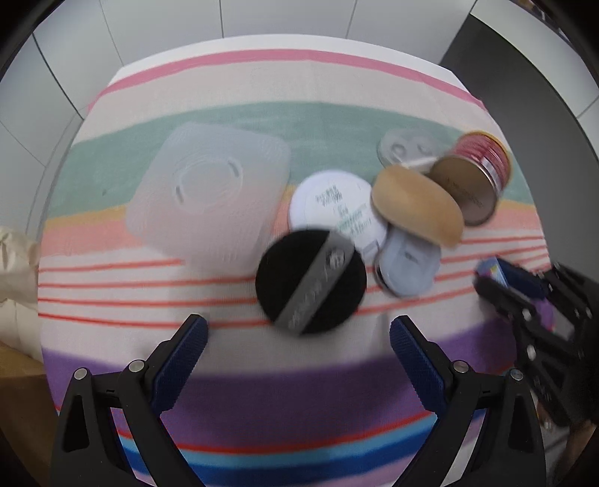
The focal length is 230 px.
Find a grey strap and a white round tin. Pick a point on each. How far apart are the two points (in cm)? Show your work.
Grey strap: at (310, 281), depth ≈ 10.4 cm
White round tin: at (337, 206), depth ≈ 12.1 cm
Gap in the image plane ≈ 4.1 cm
Depth gap = 12.1 − 10.4 = 1.7 cm
Total distance = √(gap in the image plane² + depth gap²) = √(4.1² + 1.7²) = 4.4 cm
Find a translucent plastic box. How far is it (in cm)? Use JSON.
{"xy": [210, 187], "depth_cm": 13.0}
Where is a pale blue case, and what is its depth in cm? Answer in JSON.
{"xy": [410, 266], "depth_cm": 12.0}
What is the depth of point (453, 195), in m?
0.129
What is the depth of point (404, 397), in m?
0.113
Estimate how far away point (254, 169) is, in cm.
13.7
